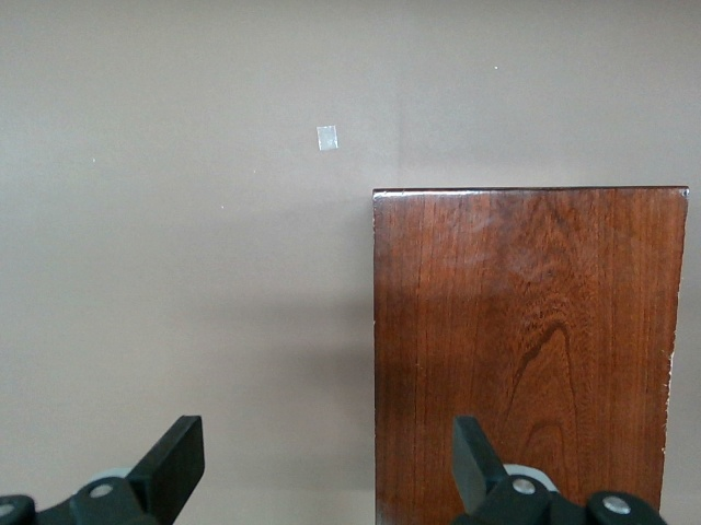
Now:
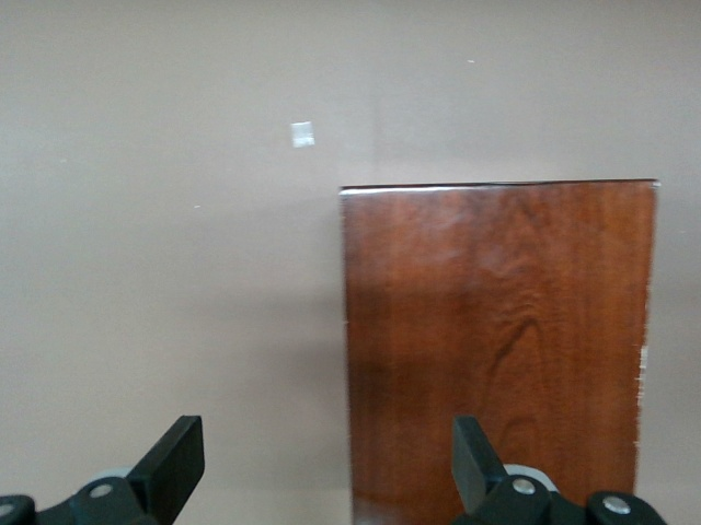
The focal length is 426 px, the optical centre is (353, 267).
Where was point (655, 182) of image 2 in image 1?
[685, 189]
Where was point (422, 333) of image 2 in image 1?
[449, 334]
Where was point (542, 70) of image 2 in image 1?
[568, 77]
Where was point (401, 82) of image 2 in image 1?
[426, 87]
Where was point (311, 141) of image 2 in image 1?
[336, 144]
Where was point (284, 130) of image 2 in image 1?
[309, 133]
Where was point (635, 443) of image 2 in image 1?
[663, 450]
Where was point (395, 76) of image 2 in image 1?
[421, 81]
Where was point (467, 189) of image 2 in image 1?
[496, 193]
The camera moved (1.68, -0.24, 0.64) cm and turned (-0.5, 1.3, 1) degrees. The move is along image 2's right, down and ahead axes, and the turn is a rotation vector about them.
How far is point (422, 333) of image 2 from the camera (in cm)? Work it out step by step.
Same point in image 1: (449, 334)
Lens distortion: small
Corrected for the turn = (449, 334) rotated by (0.5, -1.3, -1) degrees = (440, 328)
Parallax in x = 440 - 422 = 18 px
Pixels from centre = 440 - 353 = 87 px
Depth = (focal length * move right - pixels from centre * move ahead) / parallax = (426 * 1.68 - 87 * 0.64) / 18 = (715.68 - 55.68) / 18 = 660 / 18 = 36.7 cm
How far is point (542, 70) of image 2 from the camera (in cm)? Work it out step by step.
Same point in image 1: (568, 77)
Lens distortion: small
Corrected for the turn = (568, 77) rotated by (0.5, -1.3, -1) degrees = (553, 71)
Parallax in x = 553 - 542 = 11 px
Pixels from centre = 553 - 353 = 200 px
Depth = (focal length * move right - pixels from centre * move ahead) / parallax = (426 * 1.68 - 200 * 0.64) / 11 = (715.68 - 128) / 11 = 587.68 / 11 = 53.4 cm
